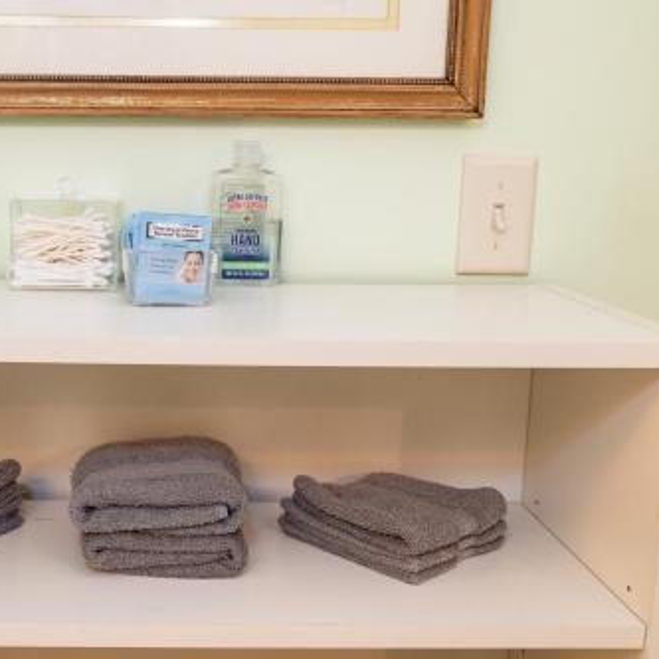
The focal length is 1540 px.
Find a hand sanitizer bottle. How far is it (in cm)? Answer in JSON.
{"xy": [248, 218], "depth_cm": 143.7}
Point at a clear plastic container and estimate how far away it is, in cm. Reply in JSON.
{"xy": [64, 244], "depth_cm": 141.0}
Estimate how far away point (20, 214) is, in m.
1.44
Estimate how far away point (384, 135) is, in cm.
146.3
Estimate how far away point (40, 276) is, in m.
1.41
